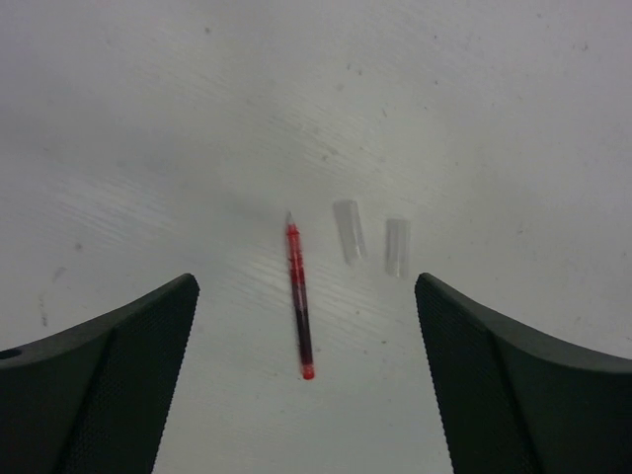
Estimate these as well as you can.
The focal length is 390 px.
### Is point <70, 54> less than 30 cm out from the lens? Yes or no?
Yes.

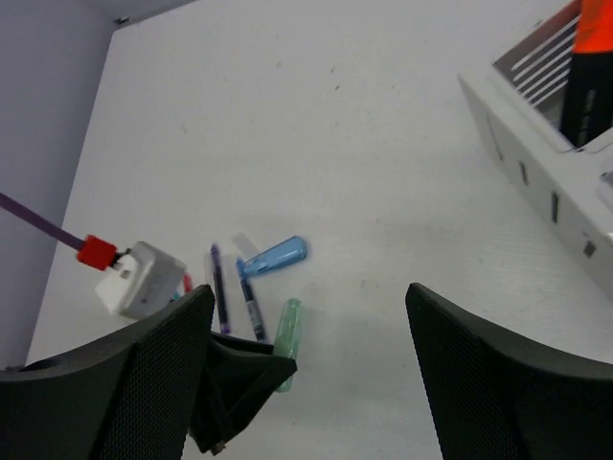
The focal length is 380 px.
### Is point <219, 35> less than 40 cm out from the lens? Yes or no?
No.

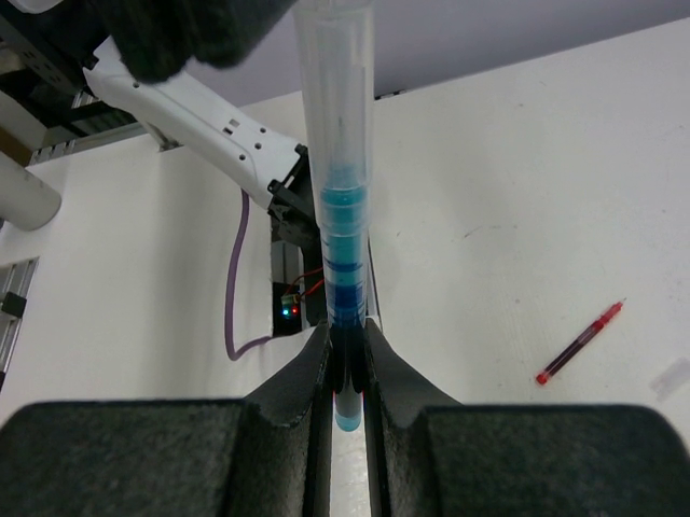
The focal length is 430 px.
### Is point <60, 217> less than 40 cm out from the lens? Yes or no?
No.

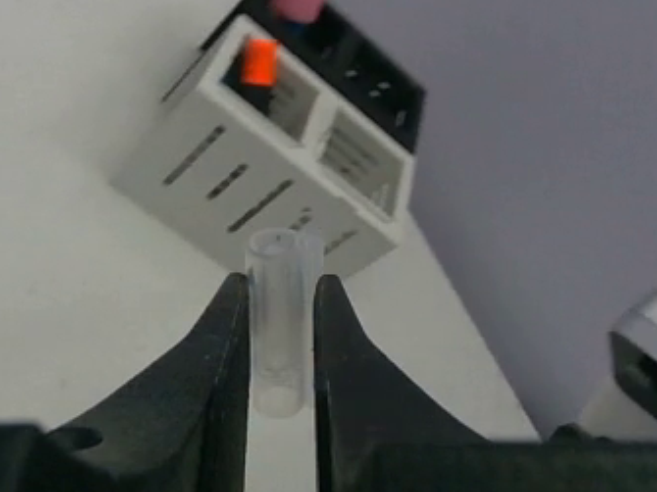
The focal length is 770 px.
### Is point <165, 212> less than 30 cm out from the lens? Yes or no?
No.

